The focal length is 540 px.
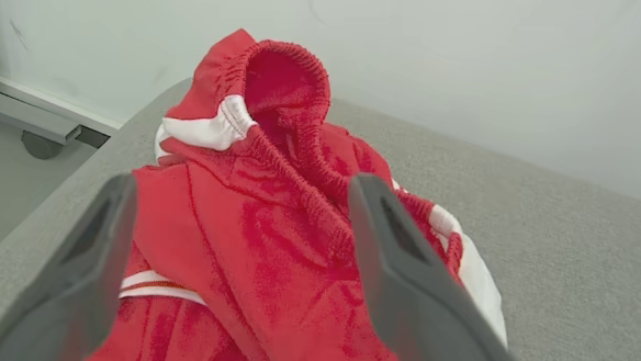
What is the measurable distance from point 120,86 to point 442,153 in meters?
0.524

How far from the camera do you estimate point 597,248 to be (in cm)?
40.4

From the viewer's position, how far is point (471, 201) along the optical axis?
41.0cm

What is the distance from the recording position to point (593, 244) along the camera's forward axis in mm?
407

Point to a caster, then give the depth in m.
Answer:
[43,143], 0.832 m

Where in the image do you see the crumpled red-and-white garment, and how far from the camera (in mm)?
(238, 305), 236 mm

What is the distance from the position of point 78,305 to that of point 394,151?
1.237 feet

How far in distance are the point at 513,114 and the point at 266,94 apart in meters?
0.438

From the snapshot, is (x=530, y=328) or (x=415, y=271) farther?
(x=530, y=328)

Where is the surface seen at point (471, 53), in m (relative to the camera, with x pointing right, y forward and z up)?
(0.160, 0.603, 0.138)

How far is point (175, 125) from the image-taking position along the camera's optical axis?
268 millimetres

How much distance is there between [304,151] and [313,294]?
0.068m

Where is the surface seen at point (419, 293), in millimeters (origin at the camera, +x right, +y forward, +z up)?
(14, 83, -16)

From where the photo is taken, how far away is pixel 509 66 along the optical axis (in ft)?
1.976

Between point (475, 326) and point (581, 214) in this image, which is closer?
point (475, 326)

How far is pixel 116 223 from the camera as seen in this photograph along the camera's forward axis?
8.9 centimetres

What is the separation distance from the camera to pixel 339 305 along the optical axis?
228 mm

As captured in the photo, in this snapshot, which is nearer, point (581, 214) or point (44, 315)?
point (44, 315)

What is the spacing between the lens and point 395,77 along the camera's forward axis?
0.645 metres
